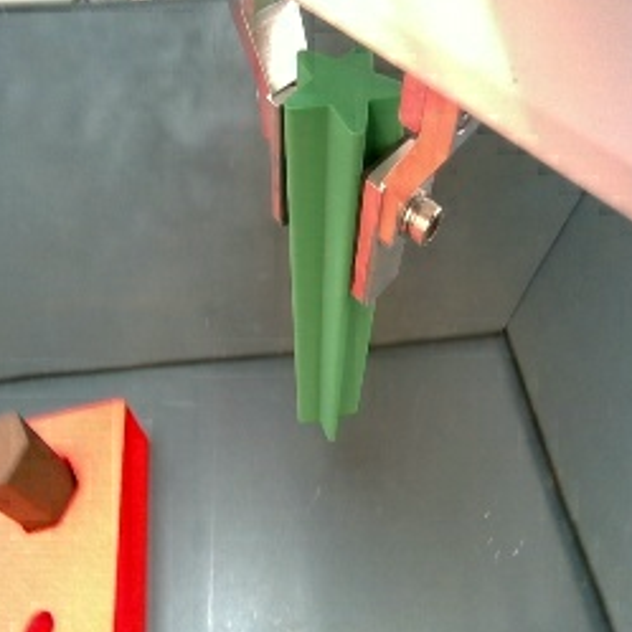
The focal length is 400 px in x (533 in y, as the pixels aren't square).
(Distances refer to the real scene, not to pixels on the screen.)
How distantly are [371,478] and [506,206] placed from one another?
19.7 cm

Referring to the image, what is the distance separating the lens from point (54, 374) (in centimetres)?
32.5

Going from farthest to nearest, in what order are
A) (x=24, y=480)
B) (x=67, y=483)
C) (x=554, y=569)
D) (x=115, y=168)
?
1. (x=115, y=168)
2. (x=554, y=569)
3. (x=67, y=483)
4. (x=24, y=480)

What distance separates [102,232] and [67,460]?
0.440ft

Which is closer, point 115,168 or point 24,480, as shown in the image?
point 24,480

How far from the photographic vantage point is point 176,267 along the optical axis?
316mm

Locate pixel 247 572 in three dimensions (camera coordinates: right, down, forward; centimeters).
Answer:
(-4.6, 12.9, 26.3)

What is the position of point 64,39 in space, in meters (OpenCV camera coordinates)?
(-0.185, -0.153, 0.286)

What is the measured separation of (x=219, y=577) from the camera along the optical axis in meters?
0.26

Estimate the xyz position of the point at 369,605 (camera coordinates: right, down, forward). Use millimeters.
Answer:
(35, 141, 256)

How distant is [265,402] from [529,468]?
205 millimetres

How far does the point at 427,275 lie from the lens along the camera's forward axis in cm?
33.2

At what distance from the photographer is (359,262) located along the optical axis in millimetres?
138

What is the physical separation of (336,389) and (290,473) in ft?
0.41

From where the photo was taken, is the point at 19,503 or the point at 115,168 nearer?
the point at 19,503

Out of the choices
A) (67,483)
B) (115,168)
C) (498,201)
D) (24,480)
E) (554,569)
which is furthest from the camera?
(498,201)

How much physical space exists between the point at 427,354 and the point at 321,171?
0.801 feet

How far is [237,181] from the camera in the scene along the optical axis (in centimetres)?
31.0

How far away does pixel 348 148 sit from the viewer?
114 mm

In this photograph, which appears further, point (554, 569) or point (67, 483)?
point (554, 569)

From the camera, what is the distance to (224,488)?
28.9 centimetres

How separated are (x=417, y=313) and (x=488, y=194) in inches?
3.61

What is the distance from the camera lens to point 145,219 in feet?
1.01
